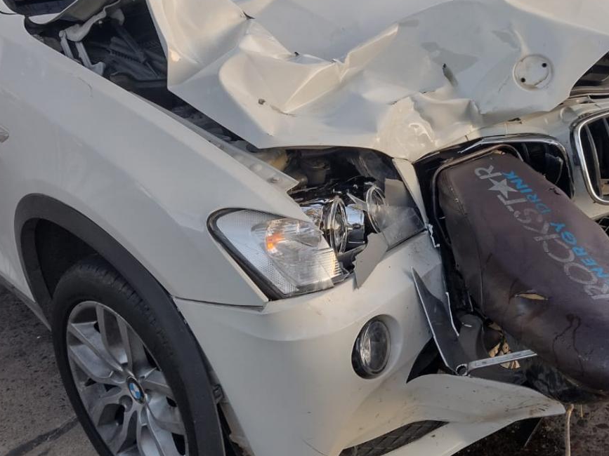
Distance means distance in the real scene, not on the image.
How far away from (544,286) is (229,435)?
0.88m

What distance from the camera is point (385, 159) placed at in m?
2.30

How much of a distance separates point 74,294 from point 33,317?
4.85 ft

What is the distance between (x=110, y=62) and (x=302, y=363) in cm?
127

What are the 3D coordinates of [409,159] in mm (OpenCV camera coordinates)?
(288, -187, 2307)

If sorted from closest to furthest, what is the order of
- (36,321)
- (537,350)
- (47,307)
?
(537,350) < (47,307) < (36,321)

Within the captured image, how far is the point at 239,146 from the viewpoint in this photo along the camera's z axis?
2.29 m

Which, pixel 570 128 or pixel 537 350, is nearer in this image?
pixel 537 350

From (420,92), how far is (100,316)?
113cm

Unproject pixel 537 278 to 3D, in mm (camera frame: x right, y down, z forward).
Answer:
(557, 122, 2022)

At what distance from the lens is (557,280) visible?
6.58 ft

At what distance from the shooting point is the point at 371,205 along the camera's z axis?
2.22 meters

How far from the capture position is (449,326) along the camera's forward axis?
2.13m

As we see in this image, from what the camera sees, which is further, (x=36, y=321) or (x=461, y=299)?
(x=36, y=321)

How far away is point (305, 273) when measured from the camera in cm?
202

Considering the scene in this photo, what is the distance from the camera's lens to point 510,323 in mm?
2020

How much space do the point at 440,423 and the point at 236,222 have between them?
0.78m

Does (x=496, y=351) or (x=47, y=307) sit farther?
(x=47, y=307)

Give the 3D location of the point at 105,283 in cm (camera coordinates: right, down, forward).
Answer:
(-54, 15, 234)

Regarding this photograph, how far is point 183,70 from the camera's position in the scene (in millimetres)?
2459

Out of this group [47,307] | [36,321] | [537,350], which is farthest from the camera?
[36,321]

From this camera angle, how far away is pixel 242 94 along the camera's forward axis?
7.61 feet

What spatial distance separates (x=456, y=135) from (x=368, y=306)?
25.4 inches
